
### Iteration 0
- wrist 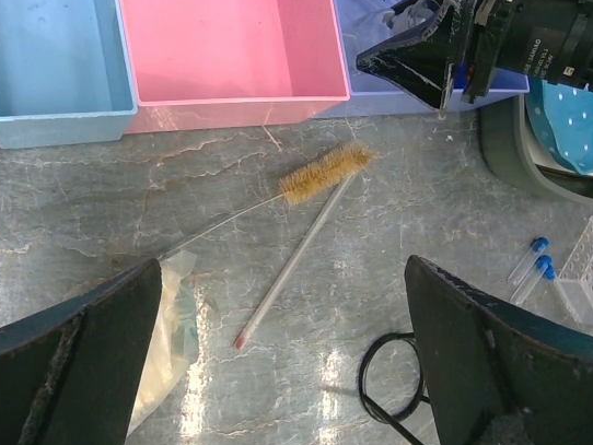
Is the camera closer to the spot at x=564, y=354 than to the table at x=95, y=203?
yes
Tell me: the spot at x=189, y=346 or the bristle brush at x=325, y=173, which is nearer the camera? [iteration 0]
the spot at x=189, y=346
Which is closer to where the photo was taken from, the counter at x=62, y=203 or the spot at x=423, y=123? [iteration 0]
the counter at x=62, y=203

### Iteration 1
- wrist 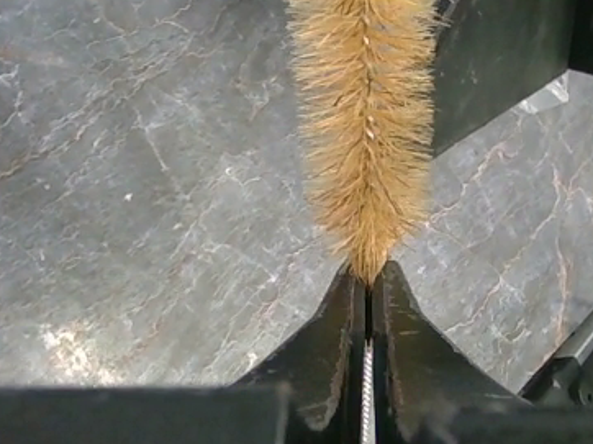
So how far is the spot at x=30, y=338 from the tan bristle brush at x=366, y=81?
20 centimeters

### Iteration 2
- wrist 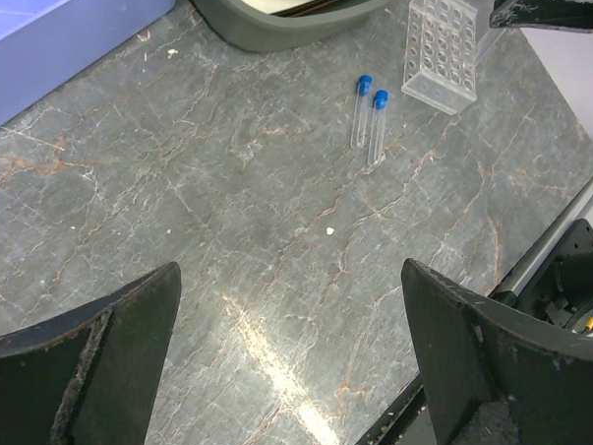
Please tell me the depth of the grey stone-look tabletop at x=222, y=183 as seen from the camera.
31 centimeters
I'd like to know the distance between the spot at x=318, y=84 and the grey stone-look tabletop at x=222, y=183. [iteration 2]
15 centimeters
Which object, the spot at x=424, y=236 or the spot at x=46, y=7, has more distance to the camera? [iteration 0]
the spot at x=424, y=236
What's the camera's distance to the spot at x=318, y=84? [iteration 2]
38 centimeters
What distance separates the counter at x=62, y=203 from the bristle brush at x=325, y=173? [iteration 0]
20 centimeters
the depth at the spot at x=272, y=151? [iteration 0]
36 centimeters
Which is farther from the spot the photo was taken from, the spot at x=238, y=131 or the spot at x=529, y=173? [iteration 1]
the spot at x=529, y=173
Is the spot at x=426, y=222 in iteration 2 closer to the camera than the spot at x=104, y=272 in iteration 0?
no
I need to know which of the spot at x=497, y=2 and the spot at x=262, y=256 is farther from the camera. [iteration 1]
the spot at x=262, y=256
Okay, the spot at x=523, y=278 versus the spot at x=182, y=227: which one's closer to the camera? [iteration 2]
the spot at x=182, y=227
